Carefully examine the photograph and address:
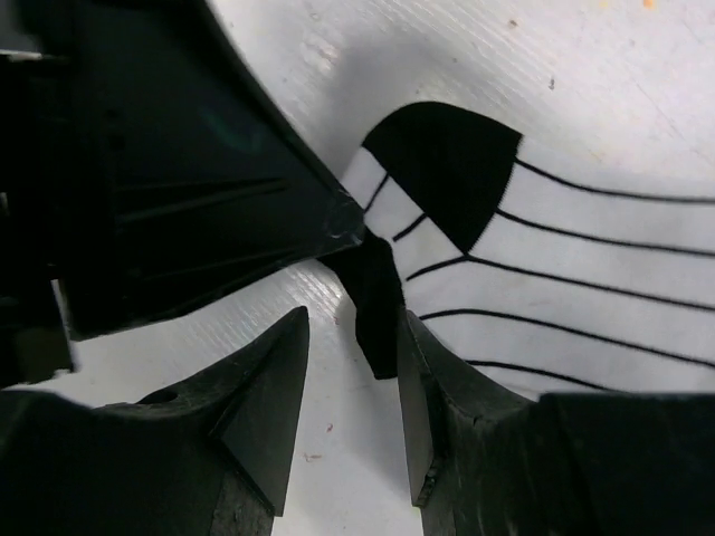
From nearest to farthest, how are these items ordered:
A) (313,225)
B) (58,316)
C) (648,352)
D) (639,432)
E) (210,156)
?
(639,432) → (58,316) → (210,156) → (313,225) → (648,352)

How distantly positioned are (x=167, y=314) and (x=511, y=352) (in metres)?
0.12

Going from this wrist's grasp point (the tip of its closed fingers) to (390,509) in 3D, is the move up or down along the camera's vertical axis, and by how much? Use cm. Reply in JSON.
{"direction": "down", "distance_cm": 7.6}

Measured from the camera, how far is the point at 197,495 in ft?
0.20

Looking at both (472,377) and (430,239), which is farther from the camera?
(430,239)

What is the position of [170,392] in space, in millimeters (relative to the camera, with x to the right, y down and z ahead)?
(-36, 23, 79)

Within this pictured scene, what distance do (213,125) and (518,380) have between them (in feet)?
0.42

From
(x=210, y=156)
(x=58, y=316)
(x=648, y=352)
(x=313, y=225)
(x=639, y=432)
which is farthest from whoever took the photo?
(x=648, y=352)

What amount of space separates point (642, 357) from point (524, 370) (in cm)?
3.9

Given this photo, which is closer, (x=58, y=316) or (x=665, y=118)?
(x=58, y=316)

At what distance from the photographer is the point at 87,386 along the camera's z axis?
19.9cm

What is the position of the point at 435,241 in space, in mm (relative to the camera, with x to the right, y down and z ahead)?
(25, -9, 162)

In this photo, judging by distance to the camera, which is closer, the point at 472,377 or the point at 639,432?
the point at 639,432

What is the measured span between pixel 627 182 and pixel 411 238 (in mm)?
76

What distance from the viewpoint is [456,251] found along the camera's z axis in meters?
0.16

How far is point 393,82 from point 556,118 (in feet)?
0.20

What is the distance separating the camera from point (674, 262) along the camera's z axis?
0.476ft

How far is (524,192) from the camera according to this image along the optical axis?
6.12 inches

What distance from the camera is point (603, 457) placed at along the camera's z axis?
1.22 inches

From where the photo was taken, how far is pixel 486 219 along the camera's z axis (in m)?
0.16

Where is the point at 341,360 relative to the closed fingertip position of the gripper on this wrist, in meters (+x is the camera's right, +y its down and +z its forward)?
(-0.005, 0.018, 0.023)

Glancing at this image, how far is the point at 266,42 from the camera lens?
0.580 feet

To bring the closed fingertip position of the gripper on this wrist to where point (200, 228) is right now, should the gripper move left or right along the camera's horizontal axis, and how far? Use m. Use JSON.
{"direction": "left", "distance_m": 0.032}

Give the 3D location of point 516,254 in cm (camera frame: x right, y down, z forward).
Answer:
(5.3, -0.4, 15.6)

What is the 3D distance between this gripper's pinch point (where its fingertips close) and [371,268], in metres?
0.02

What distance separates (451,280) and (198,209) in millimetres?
96

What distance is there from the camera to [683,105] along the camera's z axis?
0.14m
